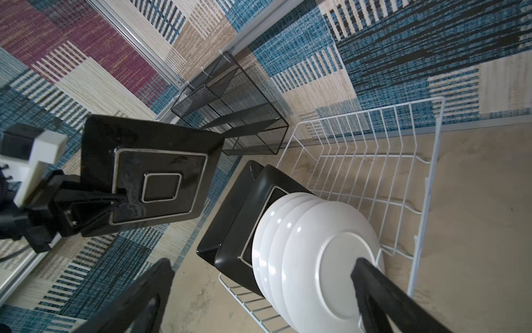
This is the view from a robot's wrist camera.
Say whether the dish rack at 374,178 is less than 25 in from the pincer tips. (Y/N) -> Y
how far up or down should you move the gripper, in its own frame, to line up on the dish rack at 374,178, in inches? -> Down: 6 in
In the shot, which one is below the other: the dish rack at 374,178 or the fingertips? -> The fingertips
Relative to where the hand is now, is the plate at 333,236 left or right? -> Right
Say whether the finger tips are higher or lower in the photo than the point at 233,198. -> Lower
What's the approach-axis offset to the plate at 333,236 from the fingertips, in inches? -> ~5 in
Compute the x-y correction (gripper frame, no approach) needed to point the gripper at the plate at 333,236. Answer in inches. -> Right: 4 in, down: 5 in
